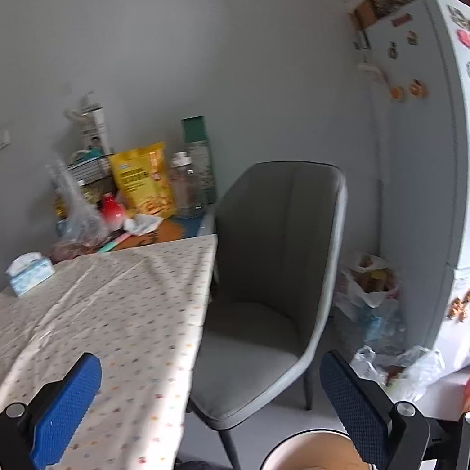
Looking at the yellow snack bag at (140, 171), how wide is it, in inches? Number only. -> 7.2
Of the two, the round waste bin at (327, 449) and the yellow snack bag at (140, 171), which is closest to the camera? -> round waste bin
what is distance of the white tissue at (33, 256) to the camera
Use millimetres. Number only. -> 726
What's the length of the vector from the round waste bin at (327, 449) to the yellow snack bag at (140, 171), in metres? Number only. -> 1.028
